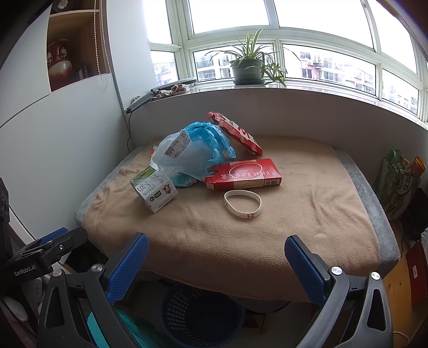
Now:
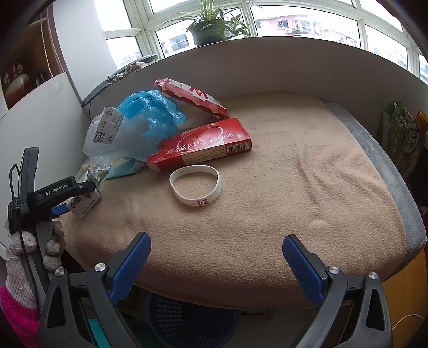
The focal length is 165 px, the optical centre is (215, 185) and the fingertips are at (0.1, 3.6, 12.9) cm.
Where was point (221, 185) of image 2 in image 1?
[261, 206]
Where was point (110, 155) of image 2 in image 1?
[171, 167]
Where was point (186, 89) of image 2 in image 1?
[235, 128]
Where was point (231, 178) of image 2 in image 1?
[267, 203]
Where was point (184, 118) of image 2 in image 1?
[234, 152]
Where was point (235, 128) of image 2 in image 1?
[271, 167]
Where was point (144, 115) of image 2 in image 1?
[201, 142]
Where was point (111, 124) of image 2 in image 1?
[181, 143]
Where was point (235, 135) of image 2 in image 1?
[271, 173]
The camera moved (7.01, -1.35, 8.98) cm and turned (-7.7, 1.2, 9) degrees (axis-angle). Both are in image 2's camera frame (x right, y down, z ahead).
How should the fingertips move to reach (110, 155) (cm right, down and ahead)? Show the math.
Same point in image 1: (171, 167)
Lens distortion: too large to triangulate
Depth by eye ≈ 22.4 cm
Right of the camera ≈ -16.9 cm
Down from the camera ≈ -4.8 cm
Offset = (right, down, depth) - fingertips = (-16.9, -4.8, 22.4) - (0.1, 3.6, 12.9) = (-17.0, -8.4, 9.5) cm
Between the fingers? no
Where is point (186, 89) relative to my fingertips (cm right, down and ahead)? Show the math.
Same point in image 1: (235, 128)
Lens distortion: too large to triangulate
Depth by eye ≈ 26.0 cm
Right of the camera ≈ -5.3 cm
Down from the camera ≈ -17.3 cm
Offset = (right, down, depth) - fingertips = (-5.3, -17.3, 26.0) - (0.1, 3.6, 12.9) = (-5.4, -20.9, 13.1) cm
Between the fingers? no
